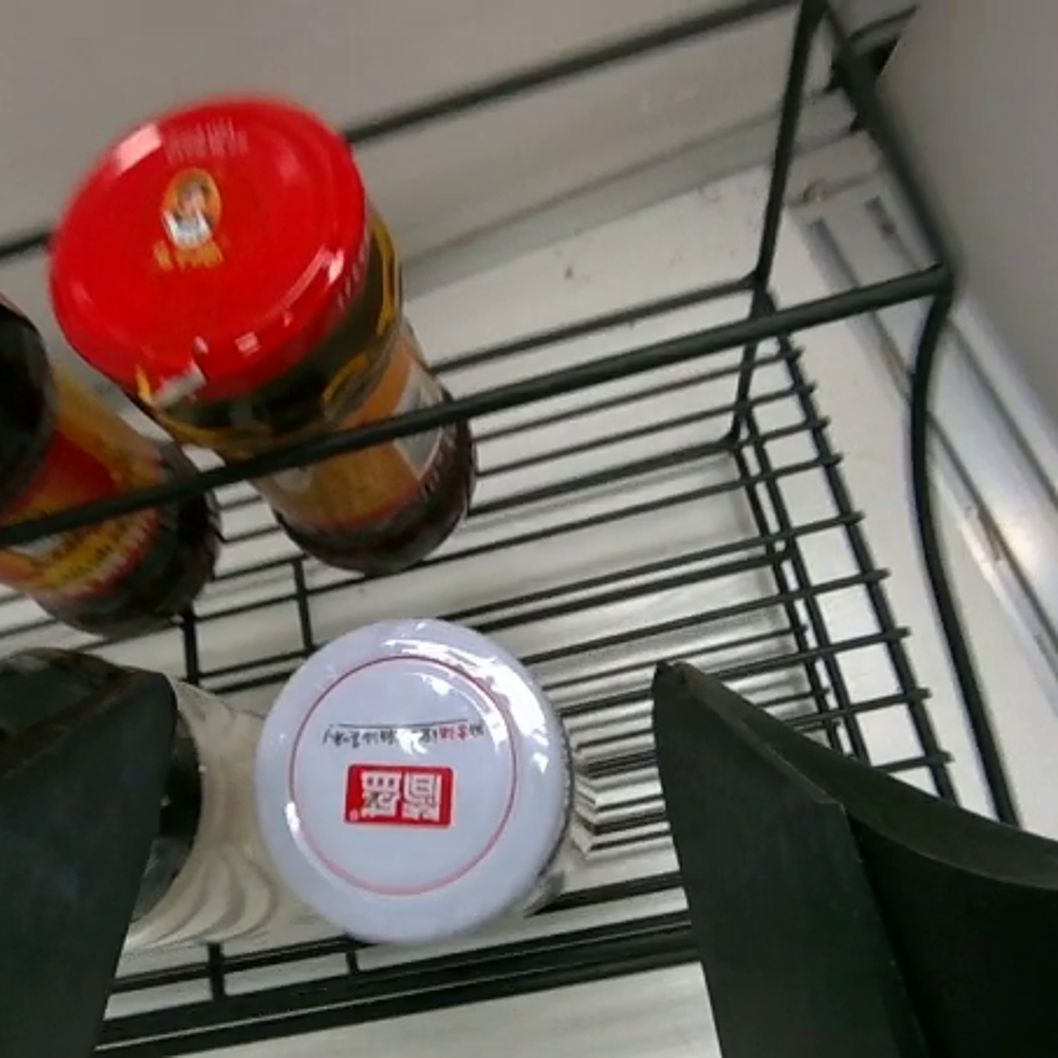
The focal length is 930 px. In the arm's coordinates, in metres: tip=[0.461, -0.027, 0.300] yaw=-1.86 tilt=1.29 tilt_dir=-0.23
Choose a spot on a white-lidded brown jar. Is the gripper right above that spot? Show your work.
White-lidded brown jar: at (416, 783)
Going straight down, the gripper lands at: (449, 725)
Error right in the picture ≈ -0.007 m
Error up in the picture ≈ -0.011 m
Picture right, in the arm's axes = (cos(yaw), sin(yaw)) = (cos(-1.86), sin(-1.86)) = (-0.285, -0.958)
Picture up, in the arm's axes = (-sin(yaw), cos(yaw)) = (0.958, -0.285)
Move = error right × picture right + error up × picture up = -0.007 × (-0.285, -0.958) + (-0.011) × (0.958, -0.285) = (-0.009, 0.010) m
New position = tip + move = (0.461, -0.027) + (-0.009, 0.010) = (0.452, -0.017) m
Length of the move = √((-0.009)² + 0.010²) = 0.013 m
Lined up (within 0.02 m)? 0.013 < 0.02, so yes
